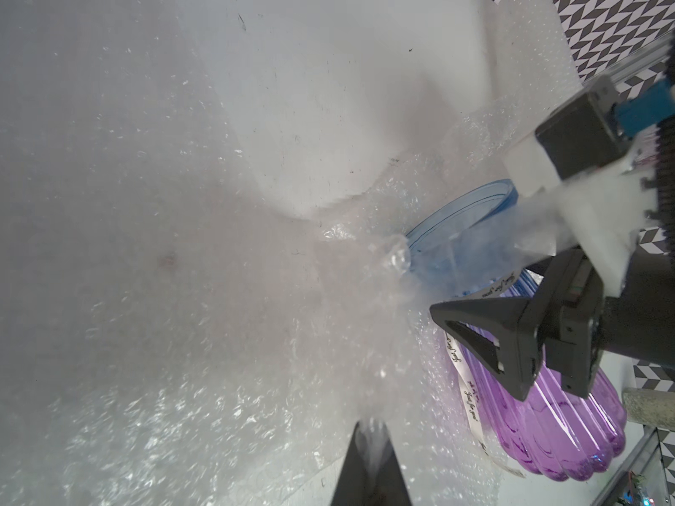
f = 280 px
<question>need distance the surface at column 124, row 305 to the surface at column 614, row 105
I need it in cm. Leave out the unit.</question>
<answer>23</answer>
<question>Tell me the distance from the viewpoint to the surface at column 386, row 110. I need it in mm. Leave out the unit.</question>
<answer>276</answer>
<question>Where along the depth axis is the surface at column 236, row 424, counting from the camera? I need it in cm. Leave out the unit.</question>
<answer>16</answer>
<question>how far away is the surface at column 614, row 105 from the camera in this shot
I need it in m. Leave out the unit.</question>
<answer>0.11</answer>
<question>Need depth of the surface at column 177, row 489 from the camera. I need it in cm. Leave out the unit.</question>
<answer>14</answer>
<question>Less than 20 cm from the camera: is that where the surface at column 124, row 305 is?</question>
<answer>yep</answer>
